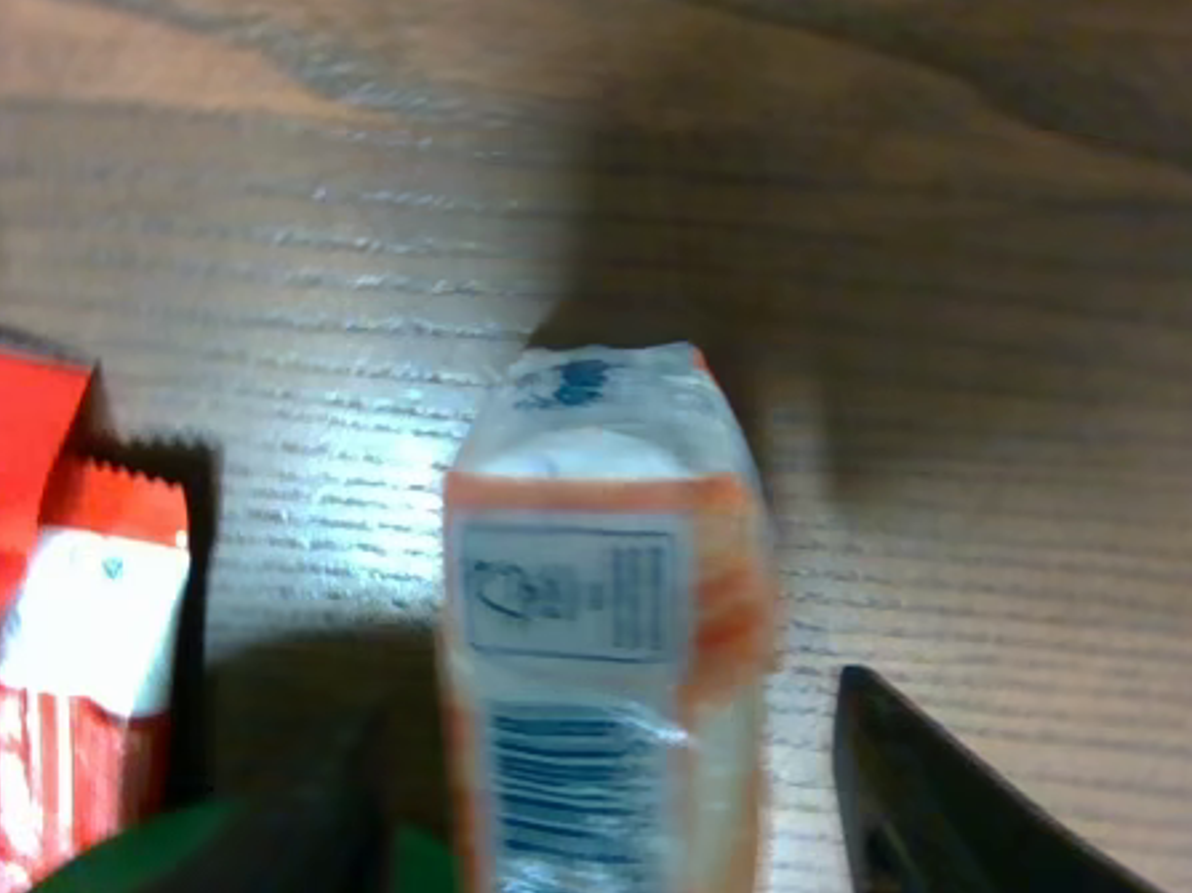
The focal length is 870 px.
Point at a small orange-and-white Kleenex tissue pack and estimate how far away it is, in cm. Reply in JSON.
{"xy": [612, 622], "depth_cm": 6.5}
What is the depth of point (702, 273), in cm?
11.0
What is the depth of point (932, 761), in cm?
7.1
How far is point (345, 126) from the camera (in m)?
0.108
